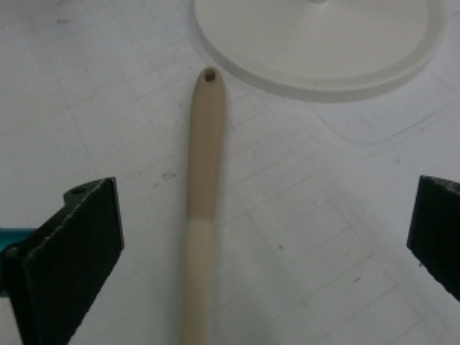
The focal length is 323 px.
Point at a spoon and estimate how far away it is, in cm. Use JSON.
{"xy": [201, 215], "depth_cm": 18.3}
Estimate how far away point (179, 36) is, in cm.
26.7
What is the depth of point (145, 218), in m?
0.191
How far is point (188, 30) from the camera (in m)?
0.269
